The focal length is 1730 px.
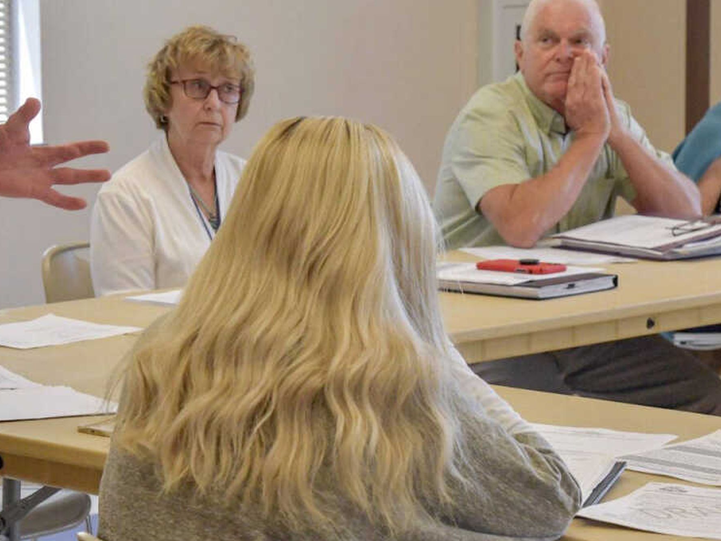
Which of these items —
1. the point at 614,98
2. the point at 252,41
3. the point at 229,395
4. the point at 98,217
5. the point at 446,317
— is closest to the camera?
the point at 229,395

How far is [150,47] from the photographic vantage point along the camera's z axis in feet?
17.2

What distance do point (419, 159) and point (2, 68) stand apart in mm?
1593

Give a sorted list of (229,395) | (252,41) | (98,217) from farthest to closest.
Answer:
(252,41), (98,217), (229,395)

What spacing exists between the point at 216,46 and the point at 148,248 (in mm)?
465

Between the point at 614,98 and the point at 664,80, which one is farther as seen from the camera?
the point at 664,80

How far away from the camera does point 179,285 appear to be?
3.69 meters

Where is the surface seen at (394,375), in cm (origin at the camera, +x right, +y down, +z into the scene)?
(3, 11, 178)

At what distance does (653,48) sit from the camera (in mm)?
6338

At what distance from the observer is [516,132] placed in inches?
161

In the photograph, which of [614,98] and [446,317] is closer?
[446,317]

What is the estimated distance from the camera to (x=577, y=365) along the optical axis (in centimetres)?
385

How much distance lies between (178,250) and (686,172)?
5.35 ft

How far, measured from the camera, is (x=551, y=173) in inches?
157

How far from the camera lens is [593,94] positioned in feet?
13.3

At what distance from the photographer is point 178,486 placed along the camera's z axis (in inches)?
69.8

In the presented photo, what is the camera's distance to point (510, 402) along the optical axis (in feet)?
8.43

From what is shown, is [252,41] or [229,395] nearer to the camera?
[229,395]

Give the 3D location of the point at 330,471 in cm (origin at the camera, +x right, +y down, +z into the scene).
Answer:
(-3, 20, 175)

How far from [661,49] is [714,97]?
27 centimetres

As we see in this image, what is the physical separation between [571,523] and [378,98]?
4.02 metres

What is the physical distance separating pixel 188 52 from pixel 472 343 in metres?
1.10

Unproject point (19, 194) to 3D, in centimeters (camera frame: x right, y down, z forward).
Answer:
(-45, -10, 226)
